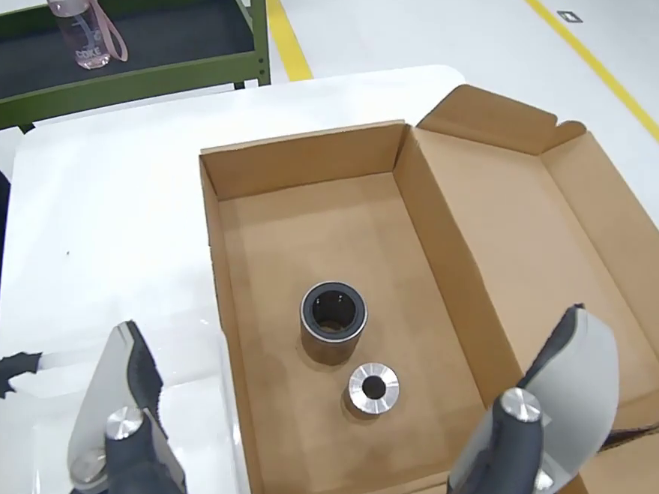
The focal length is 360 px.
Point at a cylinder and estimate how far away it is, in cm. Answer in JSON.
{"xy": [331, 309], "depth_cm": 30.0}
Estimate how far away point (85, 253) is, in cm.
36.0
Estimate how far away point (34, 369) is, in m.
0.22
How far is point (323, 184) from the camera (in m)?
0.40
